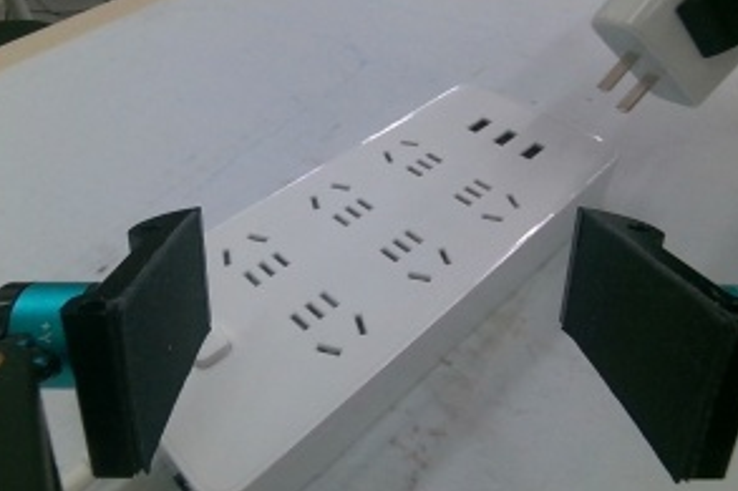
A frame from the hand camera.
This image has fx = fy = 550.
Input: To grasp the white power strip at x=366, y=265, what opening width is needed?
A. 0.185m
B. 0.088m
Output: B
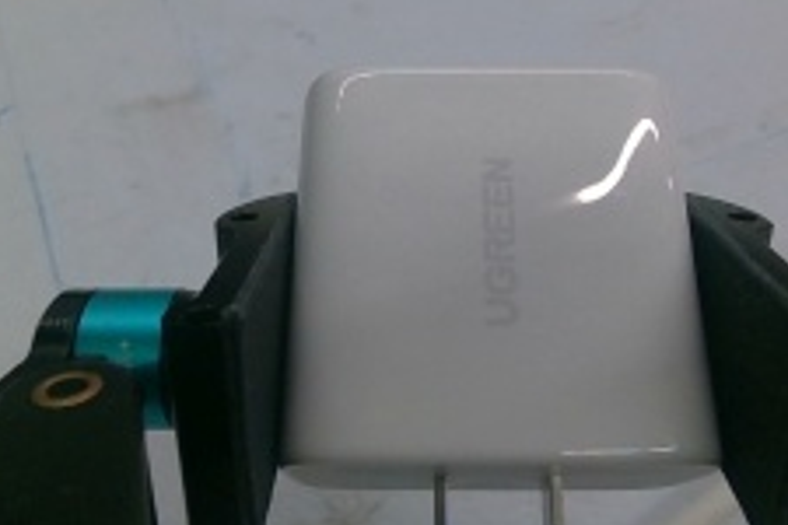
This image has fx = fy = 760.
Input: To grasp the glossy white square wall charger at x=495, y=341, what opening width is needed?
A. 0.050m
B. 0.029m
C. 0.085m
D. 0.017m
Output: A
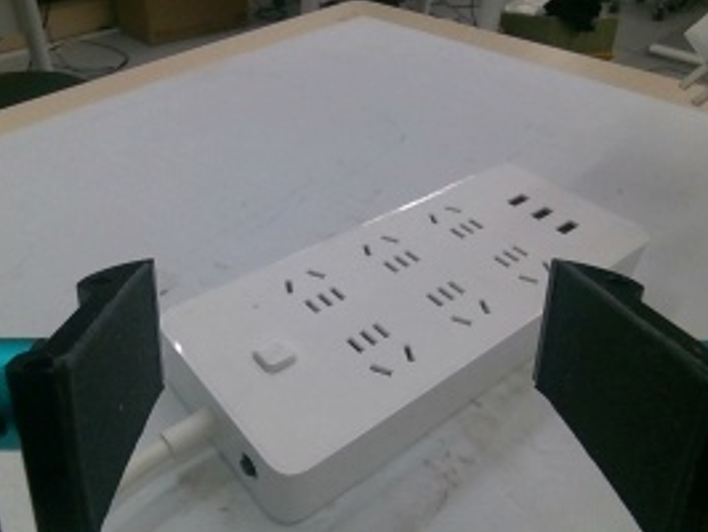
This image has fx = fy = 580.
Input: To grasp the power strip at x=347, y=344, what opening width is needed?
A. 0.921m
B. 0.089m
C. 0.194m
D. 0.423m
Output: B
